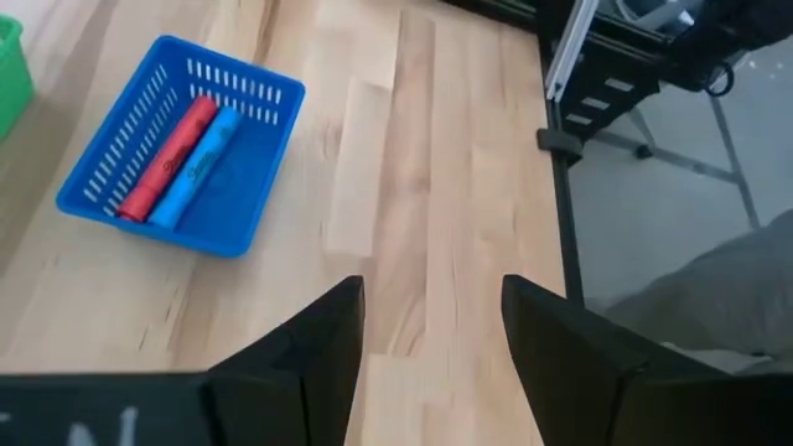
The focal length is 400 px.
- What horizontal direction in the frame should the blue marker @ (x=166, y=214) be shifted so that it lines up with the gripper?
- Right.
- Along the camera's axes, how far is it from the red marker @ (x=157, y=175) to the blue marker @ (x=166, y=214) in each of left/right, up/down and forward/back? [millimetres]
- Right by 11 millimeters / down by 30 millimeters / back by 8 millimeters.
